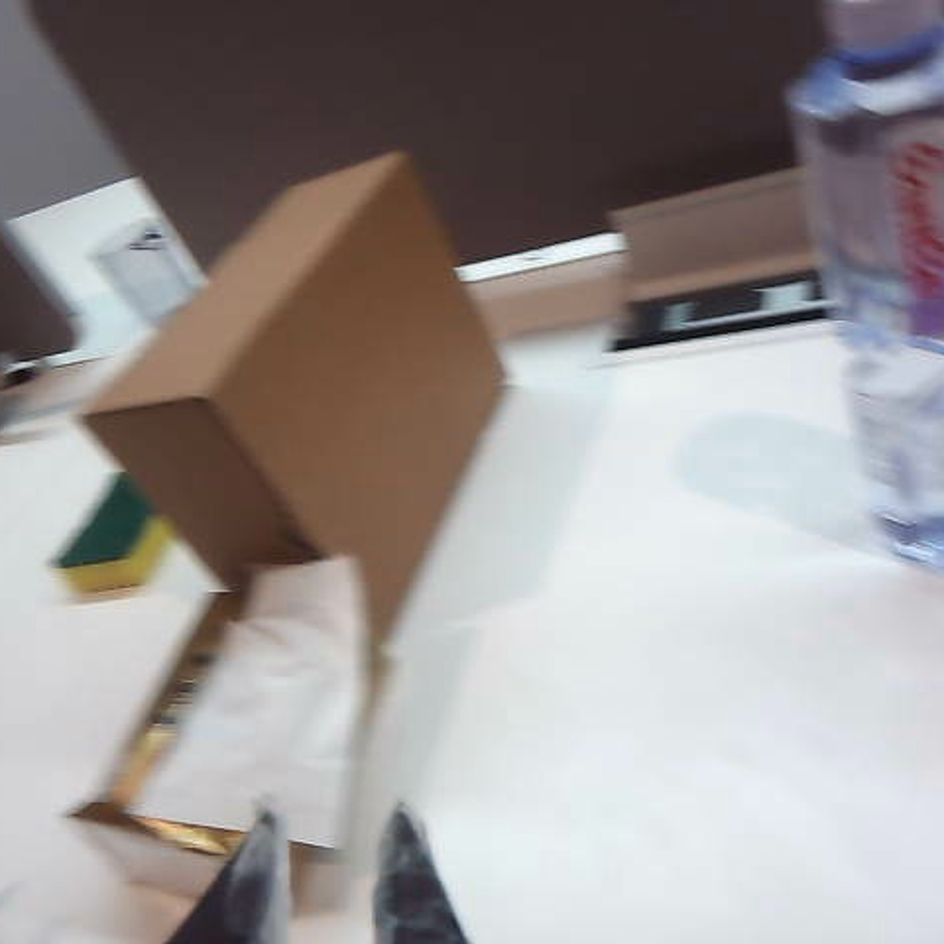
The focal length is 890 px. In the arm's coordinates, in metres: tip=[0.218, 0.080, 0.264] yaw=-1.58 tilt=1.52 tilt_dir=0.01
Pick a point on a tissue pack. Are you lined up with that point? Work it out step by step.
Tissue pack: at (258, 728)
Spot straight below the gripper: below the picture
Gap right in the picture ≈ -0.149 m
Gap up in the picture ≈ 0.199 m
Picture right, in the arm's axes = (cos(yaw), sin(yaw)) = (cos(-1.58), sin(-1.58)) = (-0.009, -1.000)
Picture up, in the arm's axes = (-sin(yaw), cos(yaw)) = (1.000, -0.009)
Move = gap right × picture right + gap up × picture up = -0.149 × (-0.009, -1.000) + 0.199 × (1.000, -0.009) = (0.200, 0.147) m
Goal = tip + move = (0.218, 0.080) + (0.200, 0.147) = (0.418, 0.227) m
Length of the move = √(0.200² + 0.147²) = 0.248 m
Lined up (within 0.02 m)? 0.248 ≥ 0.02, so no
